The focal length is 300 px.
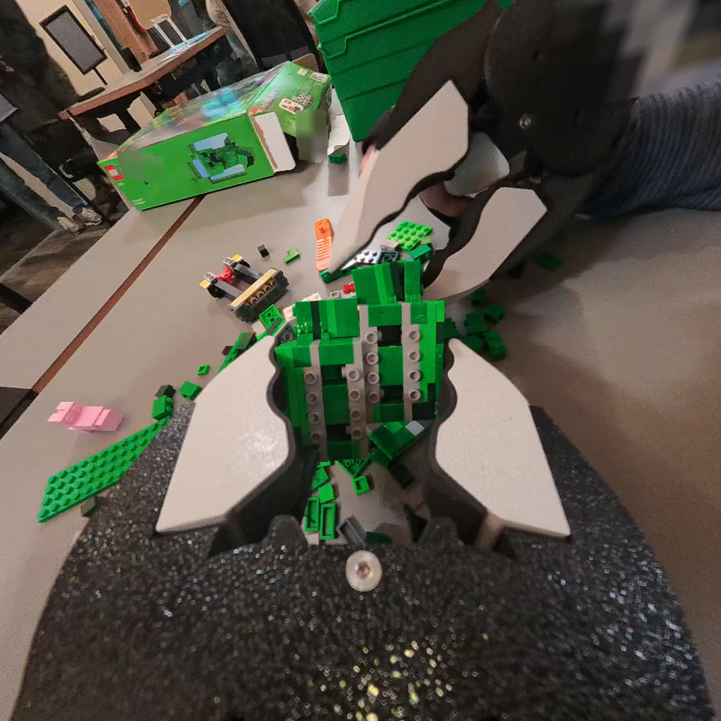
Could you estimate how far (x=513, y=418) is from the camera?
8.5cm

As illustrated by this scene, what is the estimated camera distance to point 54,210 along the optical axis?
9.613 ft

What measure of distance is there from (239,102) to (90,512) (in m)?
0.494

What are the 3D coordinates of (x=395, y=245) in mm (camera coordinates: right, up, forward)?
(30, 97, 255)

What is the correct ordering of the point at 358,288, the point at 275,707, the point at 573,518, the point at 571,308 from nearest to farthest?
the point at 275,707, the point at 573,518, the point at 358,288, the point at 571,308

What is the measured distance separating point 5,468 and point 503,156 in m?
0.413

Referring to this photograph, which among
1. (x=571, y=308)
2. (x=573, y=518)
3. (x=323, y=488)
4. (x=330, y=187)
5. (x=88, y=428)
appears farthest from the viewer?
(x=330, y=187)

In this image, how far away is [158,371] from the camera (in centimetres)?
26.0

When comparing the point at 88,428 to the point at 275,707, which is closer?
the point at 275,707

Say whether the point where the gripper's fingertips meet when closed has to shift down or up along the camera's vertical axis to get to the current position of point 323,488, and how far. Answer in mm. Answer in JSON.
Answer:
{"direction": "down", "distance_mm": 78}

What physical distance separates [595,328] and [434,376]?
122 mm

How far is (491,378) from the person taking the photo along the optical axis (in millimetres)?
100

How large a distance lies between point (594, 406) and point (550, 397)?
0.062 feet

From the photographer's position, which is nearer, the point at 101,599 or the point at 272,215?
the point at 101,599

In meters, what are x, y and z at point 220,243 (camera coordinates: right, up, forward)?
(-0.168, 0.140, 0.363)

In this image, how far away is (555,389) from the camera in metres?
0.161

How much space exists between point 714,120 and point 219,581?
1.012 ft

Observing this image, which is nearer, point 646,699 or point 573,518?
point 646,699

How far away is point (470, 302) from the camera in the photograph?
0.209 meters

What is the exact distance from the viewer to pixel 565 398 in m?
0.157

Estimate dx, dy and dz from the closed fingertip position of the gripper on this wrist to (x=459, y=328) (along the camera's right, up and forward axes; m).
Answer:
(0.065, 0.012, 0.056)

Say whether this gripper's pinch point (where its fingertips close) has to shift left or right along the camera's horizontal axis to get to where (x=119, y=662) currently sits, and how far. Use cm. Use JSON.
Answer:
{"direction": "left", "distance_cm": 3.3}

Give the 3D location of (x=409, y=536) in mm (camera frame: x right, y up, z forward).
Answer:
(23, -83, 142)

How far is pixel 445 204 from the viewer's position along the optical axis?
0.189 meters

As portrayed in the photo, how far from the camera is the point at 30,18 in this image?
2843 millimetres

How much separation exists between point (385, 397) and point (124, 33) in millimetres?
3947

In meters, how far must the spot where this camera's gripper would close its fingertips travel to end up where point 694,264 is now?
0.206
